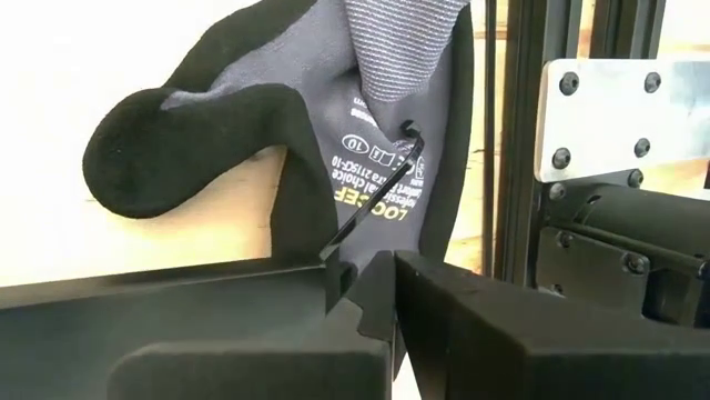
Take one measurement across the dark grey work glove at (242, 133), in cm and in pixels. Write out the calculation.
Actual span ≈ 13.0 cm
Endpoints: (94, 133), (469, 133)
Span in the image = 469 − 94 = 375 px
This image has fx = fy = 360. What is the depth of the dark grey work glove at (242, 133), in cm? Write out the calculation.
Depth = focal length × actual span ÷ span in the image = 360 × 13.0 ÷ 375 = 12.5 cm
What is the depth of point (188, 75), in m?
0.105
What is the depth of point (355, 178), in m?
0.133
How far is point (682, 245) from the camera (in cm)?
12.3
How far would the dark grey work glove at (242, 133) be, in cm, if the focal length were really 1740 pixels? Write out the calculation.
Depth = focal length × actual span ÷ span in the image = 1740 × 13.0 ÷ 375 = 60.3 cm
